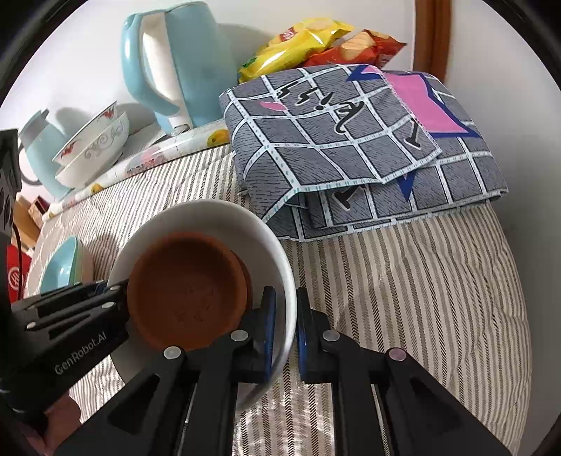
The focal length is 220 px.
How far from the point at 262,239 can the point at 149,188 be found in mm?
215

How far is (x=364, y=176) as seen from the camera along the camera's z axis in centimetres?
14.3

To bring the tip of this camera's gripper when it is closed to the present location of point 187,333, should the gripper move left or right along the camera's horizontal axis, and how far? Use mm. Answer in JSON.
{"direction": "left", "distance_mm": 60}

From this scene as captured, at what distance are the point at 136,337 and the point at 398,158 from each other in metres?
0.232

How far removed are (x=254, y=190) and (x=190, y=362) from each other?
0.341 feet

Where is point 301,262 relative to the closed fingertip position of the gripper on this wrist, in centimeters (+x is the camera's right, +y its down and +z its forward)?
(1.1, -1.9, 2.9)

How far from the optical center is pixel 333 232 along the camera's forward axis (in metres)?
0.163

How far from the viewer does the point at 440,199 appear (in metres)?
0.153

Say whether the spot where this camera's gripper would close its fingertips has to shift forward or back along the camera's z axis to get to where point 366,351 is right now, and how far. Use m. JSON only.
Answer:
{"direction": "back", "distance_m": 0.058}

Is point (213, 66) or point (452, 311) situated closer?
point (452, 311)

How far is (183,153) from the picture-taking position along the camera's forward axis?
0.237m

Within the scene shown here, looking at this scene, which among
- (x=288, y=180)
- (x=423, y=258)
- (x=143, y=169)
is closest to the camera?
(x=288, y=180)

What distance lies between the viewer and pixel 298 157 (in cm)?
13.1

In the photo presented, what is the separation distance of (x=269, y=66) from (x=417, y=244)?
0.933 ft

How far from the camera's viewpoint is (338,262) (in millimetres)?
153

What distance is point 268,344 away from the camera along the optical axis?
2.89 inches

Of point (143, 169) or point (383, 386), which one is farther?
point (143, 169)

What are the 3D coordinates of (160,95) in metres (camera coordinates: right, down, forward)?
(-0.139, -0.159, 0.169)

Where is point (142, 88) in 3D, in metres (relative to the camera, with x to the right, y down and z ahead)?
(-0.151, -0.158, 0.147)

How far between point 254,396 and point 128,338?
0.085 metres

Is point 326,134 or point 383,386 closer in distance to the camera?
point 383,386

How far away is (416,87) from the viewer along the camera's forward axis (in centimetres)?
15.6

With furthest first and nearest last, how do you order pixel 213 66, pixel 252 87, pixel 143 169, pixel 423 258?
pixel 143 169, pixel 213 66, pixel 252 87, pixel 423 258

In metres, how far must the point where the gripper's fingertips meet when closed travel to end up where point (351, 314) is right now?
0.046

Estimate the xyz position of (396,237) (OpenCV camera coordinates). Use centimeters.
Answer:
(8.8, -0.1, 15.5)

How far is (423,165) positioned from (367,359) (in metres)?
0.172

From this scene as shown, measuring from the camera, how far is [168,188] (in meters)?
0.225
